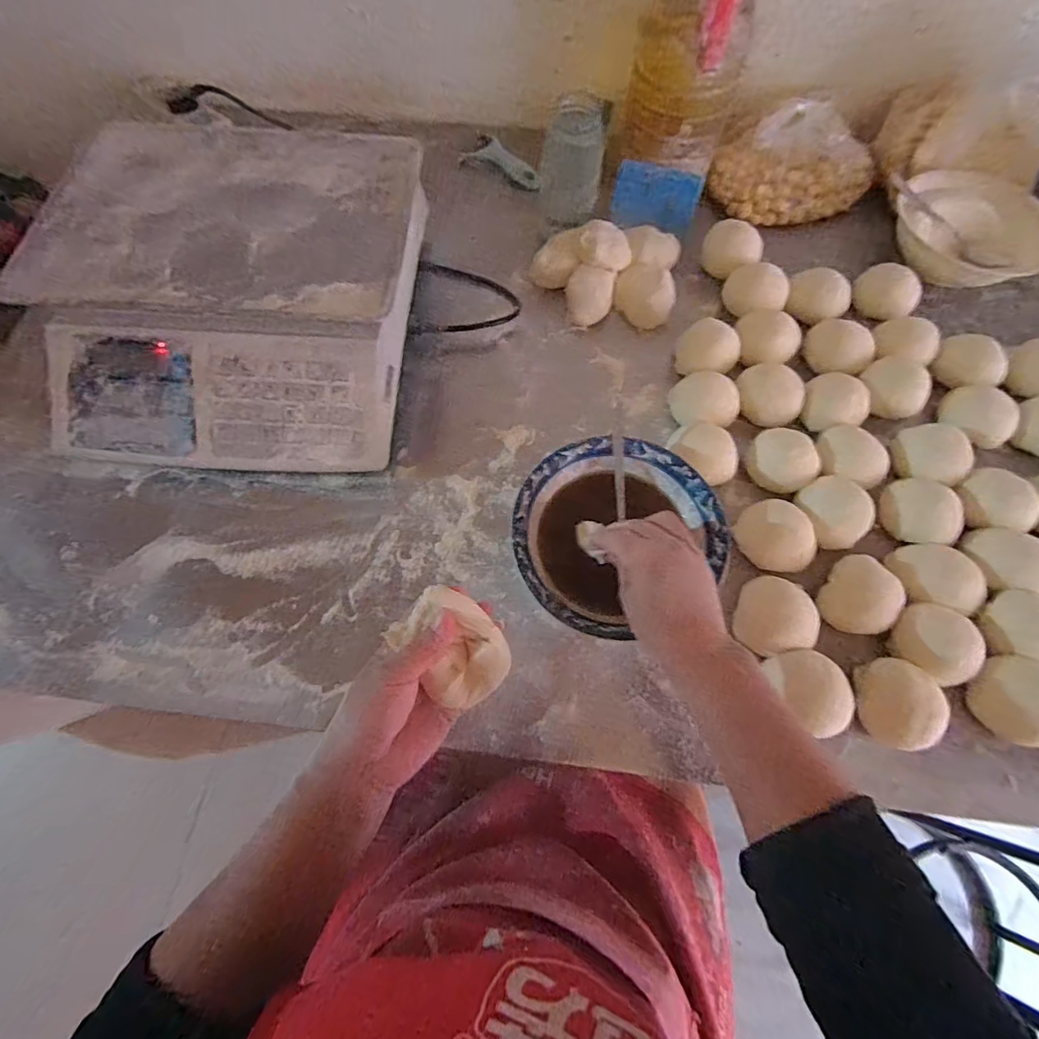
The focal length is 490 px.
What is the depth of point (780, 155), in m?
0.557
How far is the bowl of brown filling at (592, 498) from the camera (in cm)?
42.2
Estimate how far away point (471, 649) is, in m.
0.315
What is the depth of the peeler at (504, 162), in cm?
64.3
